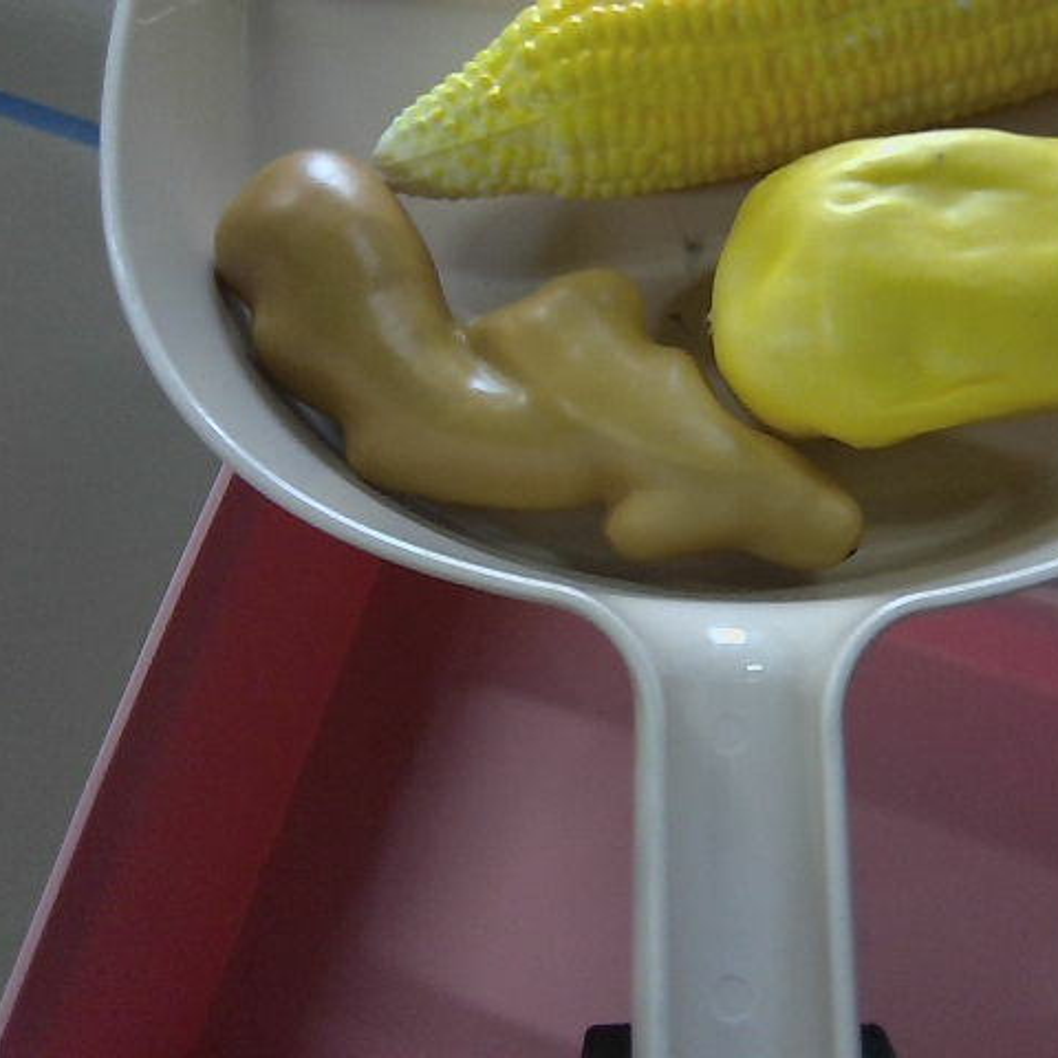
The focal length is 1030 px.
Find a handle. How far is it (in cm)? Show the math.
Position in the image: (743, 946)
Edge pixels: (637, 829), (844, 828)
Size in pixels = √((844 − 637)² + (829 − 828)²) = 207 px
Actual size ≈ 2.7 cm
Depth = focal length × actual size / size in pixels = 1030 × 2.7 / 207 = 13.4 cm
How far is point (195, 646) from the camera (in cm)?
26.7
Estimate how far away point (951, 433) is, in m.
0.198
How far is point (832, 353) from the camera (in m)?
0.164
